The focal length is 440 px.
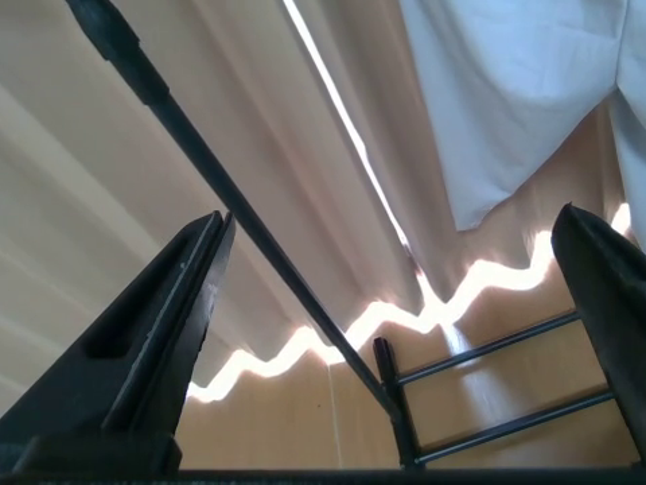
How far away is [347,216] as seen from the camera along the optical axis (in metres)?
0.86

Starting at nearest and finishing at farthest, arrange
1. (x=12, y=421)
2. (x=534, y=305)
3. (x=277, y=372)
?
(x=12, y=421) → (x=534, y=305) → (x=277, y=372)

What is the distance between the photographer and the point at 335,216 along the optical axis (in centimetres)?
87.8

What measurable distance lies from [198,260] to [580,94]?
1.458 feet

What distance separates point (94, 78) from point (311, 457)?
0.80 metres

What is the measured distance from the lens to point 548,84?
44.4cm

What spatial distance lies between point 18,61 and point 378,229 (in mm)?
597

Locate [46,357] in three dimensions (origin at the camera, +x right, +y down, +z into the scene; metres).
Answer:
(-0.631, 0.264, 1.070)

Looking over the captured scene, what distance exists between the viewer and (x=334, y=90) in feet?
2.19

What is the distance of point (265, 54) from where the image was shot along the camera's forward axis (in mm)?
644

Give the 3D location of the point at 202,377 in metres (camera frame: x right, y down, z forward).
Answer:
(-0.309, 0.349, 1.180)

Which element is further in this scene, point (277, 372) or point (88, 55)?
point (277, 372)

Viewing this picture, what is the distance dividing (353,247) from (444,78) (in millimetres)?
435

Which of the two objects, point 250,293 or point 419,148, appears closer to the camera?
point 419,148

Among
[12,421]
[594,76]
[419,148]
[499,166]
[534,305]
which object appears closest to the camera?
[12,421]

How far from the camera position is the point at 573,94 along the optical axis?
432mm

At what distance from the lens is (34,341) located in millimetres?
1027

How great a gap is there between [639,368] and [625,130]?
463mm

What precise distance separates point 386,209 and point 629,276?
2.342 feet

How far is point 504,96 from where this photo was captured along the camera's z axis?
48.8 centimetres

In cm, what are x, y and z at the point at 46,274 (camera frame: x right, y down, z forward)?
(-51.7, 5.9, 87.8)

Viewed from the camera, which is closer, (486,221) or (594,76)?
(594,76)

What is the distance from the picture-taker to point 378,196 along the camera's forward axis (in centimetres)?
80.1
